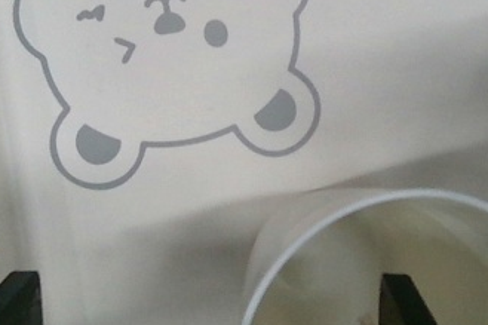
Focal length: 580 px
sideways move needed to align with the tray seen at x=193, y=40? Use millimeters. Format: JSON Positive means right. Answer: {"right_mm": -8}
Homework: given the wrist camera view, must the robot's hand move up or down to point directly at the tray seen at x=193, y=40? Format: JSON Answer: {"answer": "up"}
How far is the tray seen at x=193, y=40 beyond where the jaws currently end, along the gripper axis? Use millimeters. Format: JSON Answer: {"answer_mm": 45}
